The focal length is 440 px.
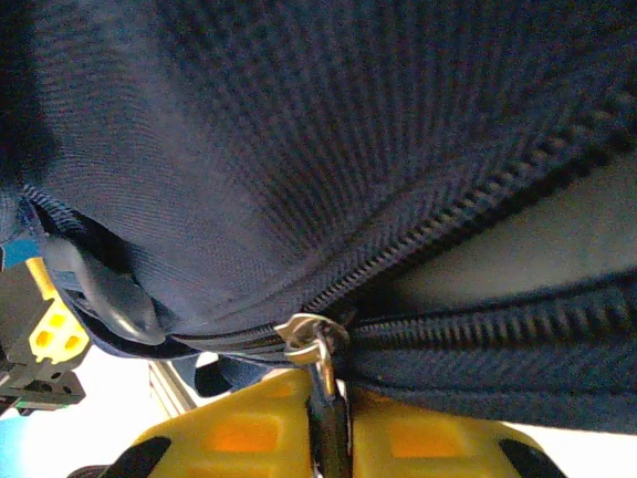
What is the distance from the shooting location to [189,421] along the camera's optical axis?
0.069 meters

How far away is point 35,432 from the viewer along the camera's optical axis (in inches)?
26.00

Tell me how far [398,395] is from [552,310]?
0.028 m

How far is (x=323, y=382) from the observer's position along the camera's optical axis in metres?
0.074

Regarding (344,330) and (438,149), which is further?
(344,330)

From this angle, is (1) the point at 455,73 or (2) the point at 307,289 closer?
(1) the point at 455,73

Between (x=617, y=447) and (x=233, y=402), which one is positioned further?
(x=617, y=447)

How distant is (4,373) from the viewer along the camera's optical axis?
23.9cm

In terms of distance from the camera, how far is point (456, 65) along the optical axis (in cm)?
4.8

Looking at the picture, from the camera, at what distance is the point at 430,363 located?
6.2cm

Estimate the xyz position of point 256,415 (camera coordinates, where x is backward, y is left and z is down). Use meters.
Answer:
(-0.072, 0.010, 0.029)

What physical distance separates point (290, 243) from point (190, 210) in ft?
0.077

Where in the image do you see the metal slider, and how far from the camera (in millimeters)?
(306, 335), 79 millimeters

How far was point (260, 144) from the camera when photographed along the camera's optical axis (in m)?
0.064

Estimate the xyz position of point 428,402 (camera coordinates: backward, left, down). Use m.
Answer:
(-0.063, -0.016, 0.024)

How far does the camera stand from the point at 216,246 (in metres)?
0.087

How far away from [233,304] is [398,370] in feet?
0.137

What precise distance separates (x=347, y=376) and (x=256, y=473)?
23 millimetres
